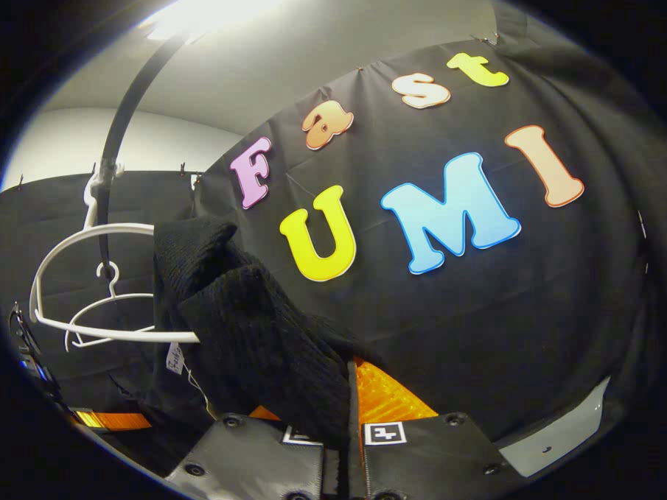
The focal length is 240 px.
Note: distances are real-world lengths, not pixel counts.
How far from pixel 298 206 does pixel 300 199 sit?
3.3 centimetres

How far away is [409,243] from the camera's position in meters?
0.649

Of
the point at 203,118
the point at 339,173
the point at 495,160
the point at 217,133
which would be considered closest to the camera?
the point at 495,160

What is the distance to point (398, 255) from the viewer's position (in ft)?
2.178

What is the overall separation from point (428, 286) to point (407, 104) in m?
0.694

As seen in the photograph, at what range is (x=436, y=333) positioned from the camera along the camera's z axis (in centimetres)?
59.3

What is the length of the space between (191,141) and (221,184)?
2158mm

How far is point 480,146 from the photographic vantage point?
0.531 meters

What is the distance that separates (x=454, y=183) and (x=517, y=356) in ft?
2.013

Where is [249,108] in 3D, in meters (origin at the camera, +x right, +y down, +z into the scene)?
(-1.017, -1.911, 2.190)

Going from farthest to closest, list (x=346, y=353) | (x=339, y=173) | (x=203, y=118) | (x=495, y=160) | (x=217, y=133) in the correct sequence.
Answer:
(x=217, y=133) > (x=203, y=118) > (x=339, y=173) > (x=495, y=160) > (x=346, y=353)

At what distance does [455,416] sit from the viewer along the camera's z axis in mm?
58

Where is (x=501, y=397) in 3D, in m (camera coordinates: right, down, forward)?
(0.547, 0.547, 0.470)

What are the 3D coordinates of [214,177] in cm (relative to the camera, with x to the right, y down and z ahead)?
(-66.8, -46.4, 113.5)

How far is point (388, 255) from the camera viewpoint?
26.75 inches

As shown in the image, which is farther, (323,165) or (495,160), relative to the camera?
(323,165)

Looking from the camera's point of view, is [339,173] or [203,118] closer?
[339,173]

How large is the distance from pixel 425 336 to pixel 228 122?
320.8cm

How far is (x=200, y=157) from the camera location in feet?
8.164

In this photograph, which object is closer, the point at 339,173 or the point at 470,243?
the point at 470,243

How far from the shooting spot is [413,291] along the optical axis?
63.4 centimetres

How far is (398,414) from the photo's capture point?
0.072m

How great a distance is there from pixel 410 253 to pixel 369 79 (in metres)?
0.826
